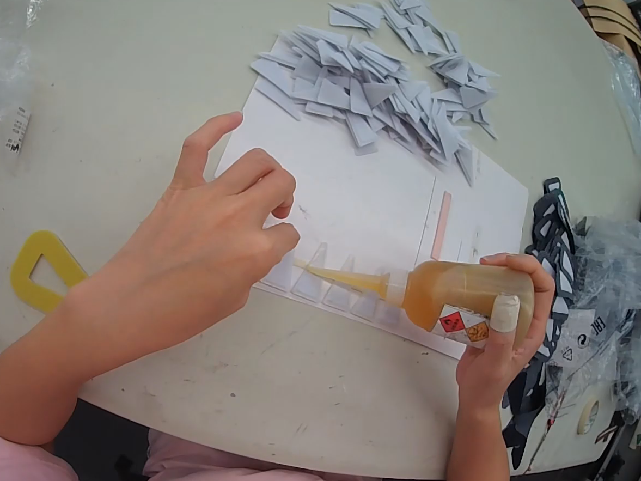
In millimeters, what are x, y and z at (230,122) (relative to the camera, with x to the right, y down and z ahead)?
(-53, -73, 191)

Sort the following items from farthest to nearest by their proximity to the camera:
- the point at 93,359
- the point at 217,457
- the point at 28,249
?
1. the point at 217,457
2. the point at 28,249
3. the point at 93,359

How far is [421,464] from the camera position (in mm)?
320

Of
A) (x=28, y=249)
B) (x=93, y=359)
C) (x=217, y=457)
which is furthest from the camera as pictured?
(x=217, y=457)

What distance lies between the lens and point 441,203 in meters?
0.34

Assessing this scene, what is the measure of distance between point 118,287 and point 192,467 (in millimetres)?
265

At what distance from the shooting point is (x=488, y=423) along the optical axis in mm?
259

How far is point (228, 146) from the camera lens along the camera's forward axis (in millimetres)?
263

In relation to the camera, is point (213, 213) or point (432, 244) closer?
point (213, 213)

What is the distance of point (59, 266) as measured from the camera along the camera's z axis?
201mm

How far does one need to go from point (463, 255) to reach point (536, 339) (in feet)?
0.46

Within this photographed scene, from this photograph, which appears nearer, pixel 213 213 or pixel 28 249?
pixel 213 213

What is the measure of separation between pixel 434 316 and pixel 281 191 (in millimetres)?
139

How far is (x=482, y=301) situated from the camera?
0.21 m

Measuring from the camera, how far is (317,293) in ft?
0.92

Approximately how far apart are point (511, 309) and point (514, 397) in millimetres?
304

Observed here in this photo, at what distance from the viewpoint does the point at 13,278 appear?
0.18 m

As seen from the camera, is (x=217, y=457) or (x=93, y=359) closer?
(x=93, y=359)

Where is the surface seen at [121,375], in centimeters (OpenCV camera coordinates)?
(-15.6, 10.8, 21.7)

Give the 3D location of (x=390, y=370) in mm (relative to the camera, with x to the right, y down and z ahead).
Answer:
(72, 126, 307)

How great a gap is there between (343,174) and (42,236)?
0.858 ft

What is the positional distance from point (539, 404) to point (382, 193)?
454mm

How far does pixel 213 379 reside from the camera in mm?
244
